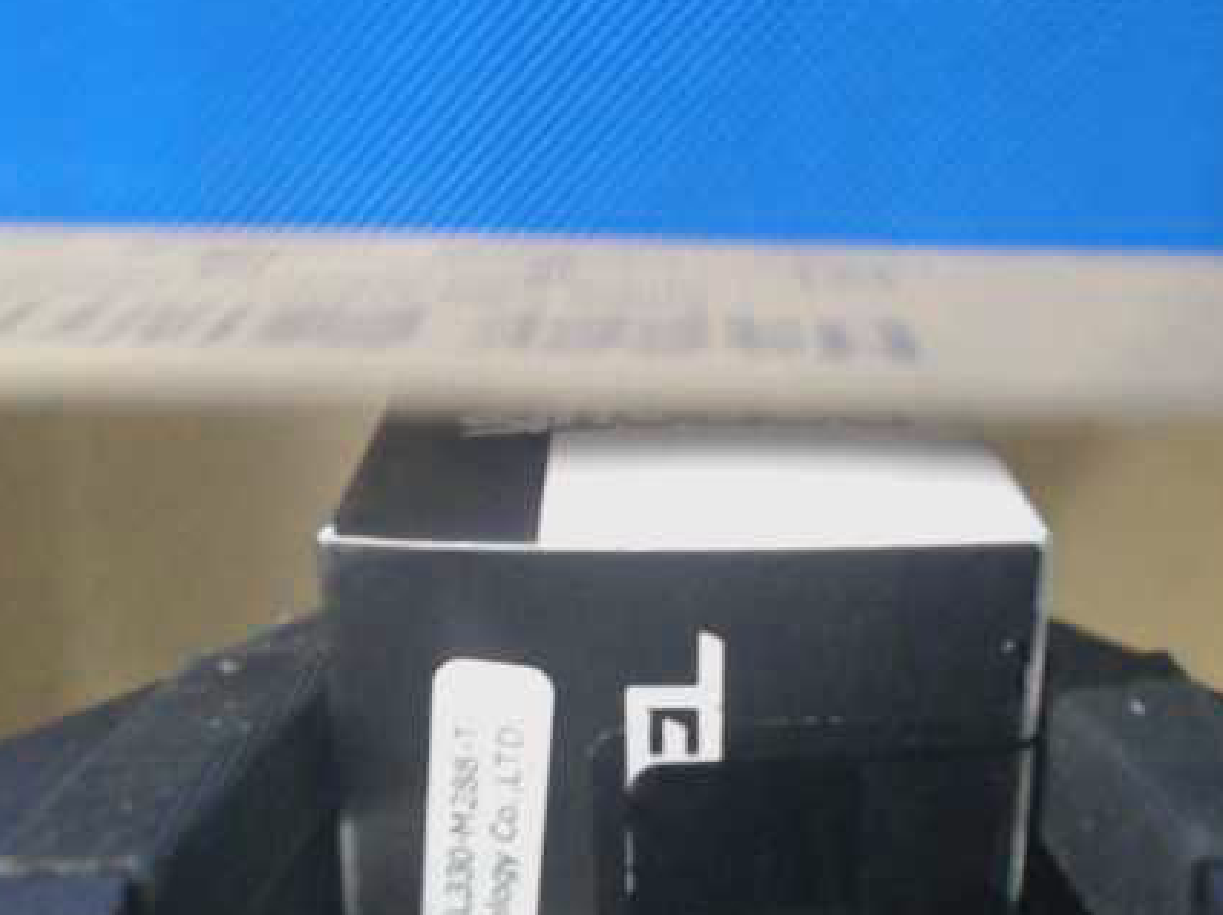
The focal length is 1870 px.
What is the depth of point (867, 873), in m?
0.127
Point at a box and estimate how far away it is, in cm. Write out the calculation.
Location: (689, 686)
Edge pixels: (346, 797), (1025, 805)
Span in the image = √((1025 − 346)² + (805 − 797)²) = 679 px
Real span ≈ 4.6 cm
Distance = focal length × real span ÷ span in the image = 1870 × 4.6 ÷ 679 = 12.7 cm
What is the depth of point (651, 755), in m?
0.124
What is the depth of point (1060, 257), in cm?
18.8
